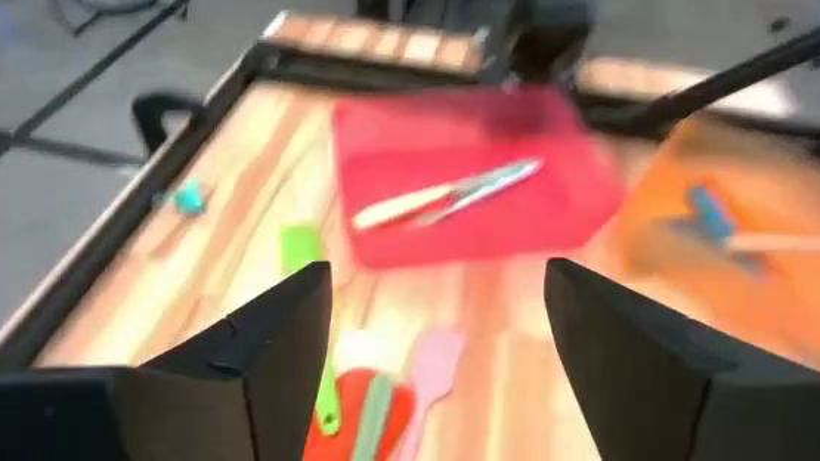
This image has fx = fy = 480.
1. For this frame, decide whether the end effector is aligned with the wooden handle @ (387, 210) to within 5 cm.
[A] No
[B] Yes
[A]
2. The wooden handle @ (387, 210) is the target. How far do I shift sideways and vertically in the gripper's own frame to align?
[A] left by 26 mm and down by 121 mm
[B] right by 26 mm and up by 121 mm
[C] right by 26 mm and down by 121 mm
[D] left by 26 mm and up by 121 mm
[A]
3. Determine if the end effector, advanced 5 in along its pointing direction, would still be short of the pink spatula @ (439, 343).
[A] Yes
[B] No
[A]
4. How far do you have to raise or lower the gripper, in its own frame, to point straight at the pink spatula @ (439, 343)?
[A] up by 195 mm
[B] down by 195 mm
[B]
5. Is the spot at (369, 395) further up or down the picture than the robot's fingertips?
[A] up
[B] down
[B]
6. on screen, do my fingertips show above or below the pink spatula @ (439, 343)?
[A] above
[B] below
[A]
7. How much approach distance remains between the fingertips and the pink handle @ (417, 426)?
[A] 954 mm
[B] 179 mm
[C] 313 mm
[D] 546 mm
[B]
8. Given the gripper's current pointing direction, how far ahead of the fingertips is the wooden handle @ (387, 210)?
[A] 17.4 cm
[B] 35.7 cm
[B]
